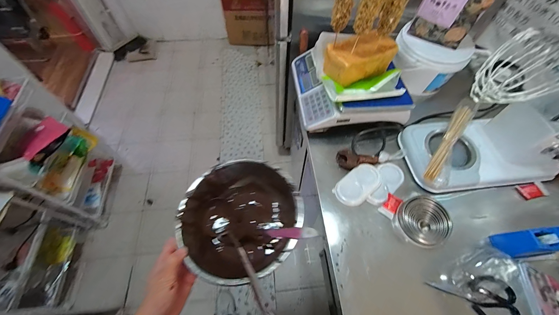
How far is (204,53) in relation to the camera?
213.5 centimetres

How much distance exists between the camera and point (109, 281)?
1.261 metres

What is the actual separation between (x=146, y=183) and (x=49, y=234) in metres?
0.495

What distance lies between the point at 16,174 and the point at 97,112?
3.475 feet

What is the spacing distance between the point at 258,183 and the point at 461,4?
2.484ft

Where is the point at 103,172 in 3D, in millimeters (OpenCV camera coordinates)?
(-1033, 85, 1386)

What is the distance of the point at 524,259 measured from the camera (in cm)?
56.9

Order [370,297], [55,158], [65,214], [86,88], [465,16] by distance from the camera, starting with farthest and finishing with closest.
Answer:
[86,88] → [65,214] → [55,158] → [465,16] → [370,297]

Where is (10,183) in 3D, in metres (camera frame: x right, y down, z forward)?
(-0.978, 0.095, 0.859)

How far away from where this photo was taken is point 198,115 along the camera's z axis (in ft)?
5.821

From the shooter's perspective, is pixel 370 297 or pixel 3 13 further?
pixel 3 13

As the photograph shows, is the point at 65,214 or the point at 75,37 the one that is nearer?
the point at 65,214

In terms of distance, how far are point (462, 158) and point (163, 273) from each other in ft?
2.575

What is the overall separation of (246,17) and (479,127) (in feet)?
6.220

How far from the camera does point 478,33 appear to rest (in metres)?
0.944

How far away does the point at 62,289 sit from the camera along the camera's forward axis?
115.1 cm

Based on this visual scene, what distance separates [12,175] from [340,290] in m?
1.159

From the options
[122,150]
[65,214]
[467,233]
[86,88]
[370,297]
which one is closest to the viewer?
[370,297]

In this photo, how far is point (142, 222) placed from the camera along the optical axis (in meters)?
1.405

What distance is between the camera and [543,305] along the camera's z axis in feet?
1.696

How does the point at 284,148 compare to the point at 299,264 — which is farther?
the point at 284,148

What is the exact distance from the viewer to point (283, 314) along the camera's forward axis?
1159 millimetres

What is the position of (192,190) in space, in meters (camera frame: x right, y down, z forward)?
(-0.158, 0.059, 0.430)
